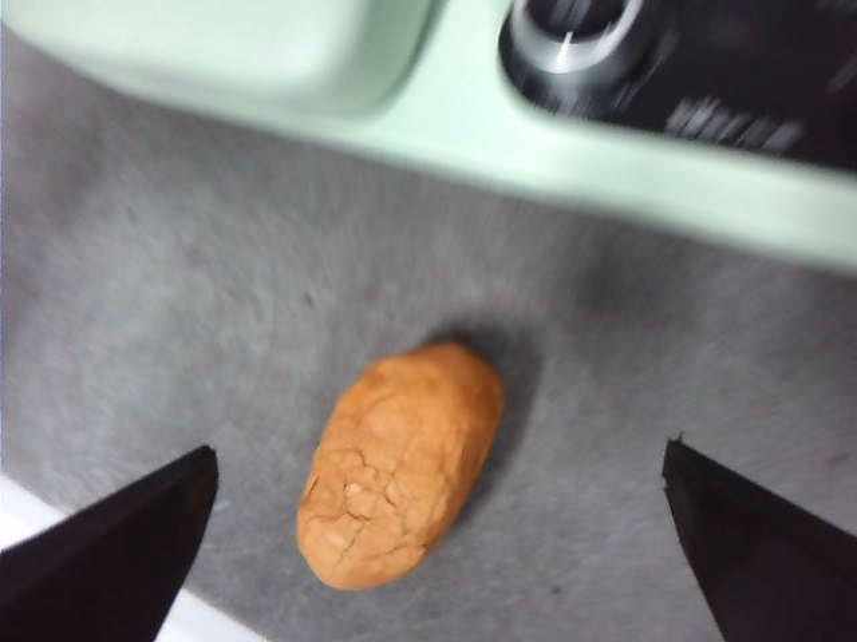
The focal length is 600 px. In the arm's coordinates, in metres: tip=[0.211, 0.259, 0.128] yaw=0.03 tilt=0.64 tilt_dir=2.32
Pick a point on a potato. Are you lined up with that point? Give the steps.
Potato: at (409, 434)
Where the gripper would land if lowered straight down: (565, 427)
Offset right in the image ≈ -0.038 m
Offset up in the image ≈ -0.001 m
Image right, in the arm's axes = (cos(yaw), sin(yaw)) = (cos(0.03), sin(0.03)) = (1.000, 0.030)
Image up, in the arm's axes = (-sin(yaw), cos(yaw)) = (-0.030, 1.000)
Move = offset right · image right + offset up · image up = -0.038 · (1.000, 0.030) + (-0.001) · (-0.030, 1.000) = (-0.038, -0.002) m
New position = tip + move = (0.211, 0.259) + (-0.038, -0.002) = (0.173, 0.257) m
Length of the move = √((-0.038)² + (-0.002)²) = 0.038 m
Lined up (within 0.02 m)? 0.038 ≥ 0.02, so no
